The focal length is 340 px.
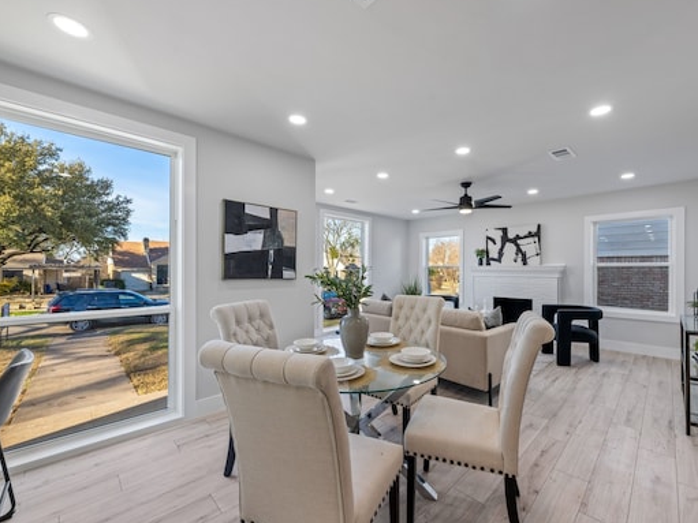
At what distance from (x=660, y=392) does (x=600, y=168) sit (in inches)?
101

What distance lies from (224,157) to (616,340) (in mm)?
6006

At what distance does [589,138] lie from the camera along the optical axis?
311cm

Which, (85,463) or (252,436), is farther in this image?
(85,463)

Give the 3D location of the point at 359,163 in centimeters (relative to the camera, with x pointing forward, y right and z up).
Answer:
(405, 15, 114)

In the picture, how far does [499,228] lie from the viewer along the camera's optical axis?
653cm

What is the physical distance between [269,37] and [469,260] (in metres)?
6.00

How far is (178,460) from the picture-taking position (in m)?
2.39

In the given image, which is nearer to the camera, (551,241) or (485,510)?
(485,510)

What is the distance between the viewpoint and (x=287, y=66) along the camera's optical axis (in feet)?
7.22

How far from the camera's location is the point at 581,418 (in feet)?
9.20

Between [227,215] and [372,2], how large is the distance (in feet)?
7.02

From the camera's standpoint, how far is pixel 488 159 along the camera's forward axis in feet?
12.4

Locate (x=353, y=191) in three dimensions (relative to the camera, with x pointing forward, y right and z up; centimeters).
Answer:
(547, 9, 109)

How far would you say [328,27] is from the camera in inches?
72.6

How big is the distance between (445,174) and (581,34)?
2646 millimetres

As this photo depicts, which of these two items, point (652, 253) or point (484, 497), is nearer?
point (484, 497)

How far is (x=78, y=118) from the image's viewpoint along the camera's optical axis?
8.31 feet

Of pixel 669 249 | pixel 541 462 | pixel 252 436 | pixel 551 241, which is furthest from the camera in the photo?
pixel 551 241

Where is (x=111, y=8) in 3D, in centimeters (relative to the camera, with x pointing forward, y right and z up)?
(178, -114, 122)

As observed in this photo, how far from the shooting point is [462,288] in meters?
7.14

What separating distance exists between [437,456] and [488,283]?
541cm

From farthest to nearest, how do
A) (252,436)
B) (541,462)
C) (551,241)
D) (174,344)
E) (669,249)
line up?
(551,241) → (669,249) → (174,344) → (541,462) → (252,436)
